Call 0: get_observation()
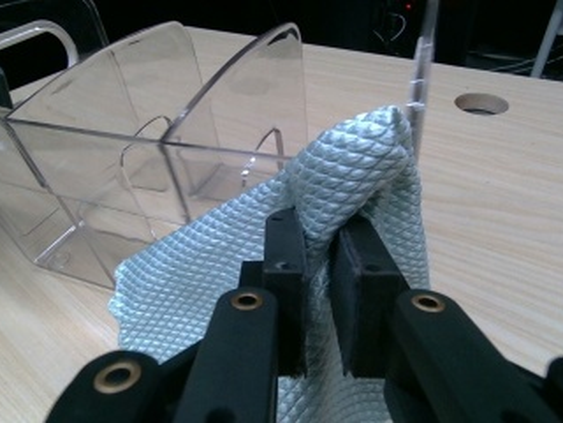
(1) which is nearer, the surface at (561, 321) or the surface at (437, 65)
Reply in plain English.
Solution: The surface at (561, 321) is the nearer one.
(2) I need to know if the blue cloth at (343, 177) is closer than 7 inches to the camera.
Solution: Yep
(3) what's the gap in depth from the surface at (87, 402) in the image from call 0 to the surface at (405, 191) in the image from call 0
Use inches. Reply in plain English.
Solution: Around 1.8 inches, I think.
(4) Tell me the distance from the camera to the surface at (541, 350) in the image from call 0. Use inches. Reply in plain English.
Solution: Maybe 7.5 inches.
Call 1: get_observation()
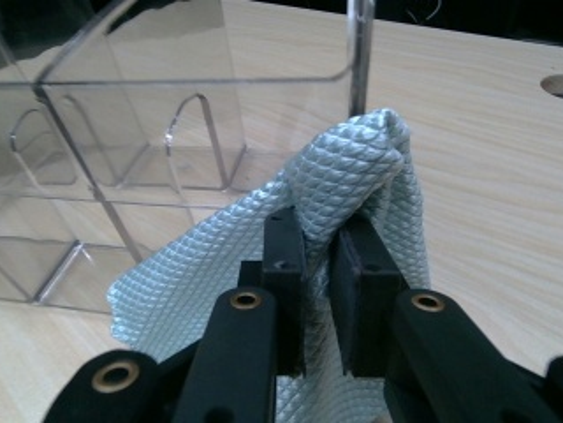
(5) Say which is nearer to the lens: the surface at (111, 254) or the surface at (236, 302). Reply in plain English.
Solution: I'd say the surface at (236, 302).
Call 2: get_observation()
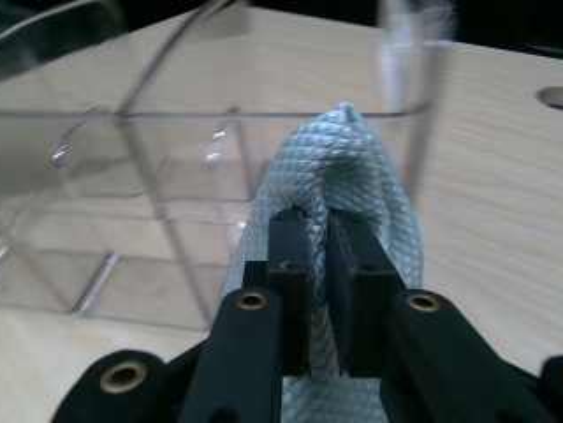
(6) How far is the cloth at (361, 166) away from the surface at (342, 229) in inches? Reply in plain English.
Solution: Estimated: 0.8 inches.
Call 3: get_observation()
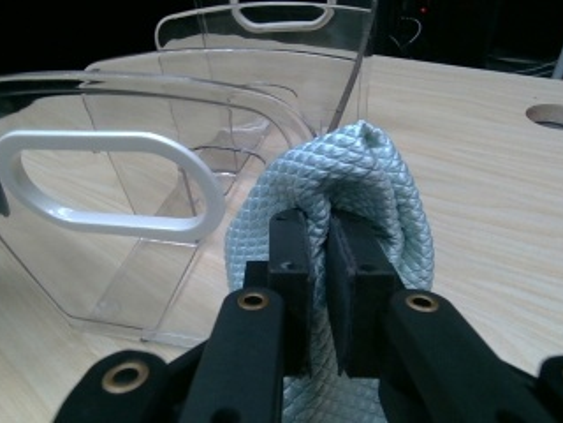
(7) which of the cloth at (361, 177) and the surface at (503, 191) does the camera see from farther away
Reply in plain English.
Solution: The surface at (503, 191) is further away.
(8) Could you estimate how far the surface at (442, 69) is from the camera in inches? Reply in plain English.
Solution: 17.8 inches or so.
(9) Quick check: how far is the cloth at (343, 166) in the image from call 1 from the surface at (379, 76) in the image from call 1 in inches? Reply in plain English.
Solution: Straight line: 12.0 inches.
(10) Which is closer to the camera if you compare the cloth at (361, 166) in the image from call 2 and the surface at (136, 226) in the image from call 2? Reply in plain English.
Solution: The cloth at (361, 166) in the image from call 2 is the nearer one.
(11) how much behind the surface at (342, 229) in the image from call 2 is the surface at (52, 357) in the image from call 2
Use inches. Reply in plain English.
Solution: Roughly 3.9 inches farther from the camera.
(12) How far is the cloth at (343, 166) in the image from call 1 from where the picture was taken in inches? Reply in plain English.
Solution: 3.5 inches, roughly.
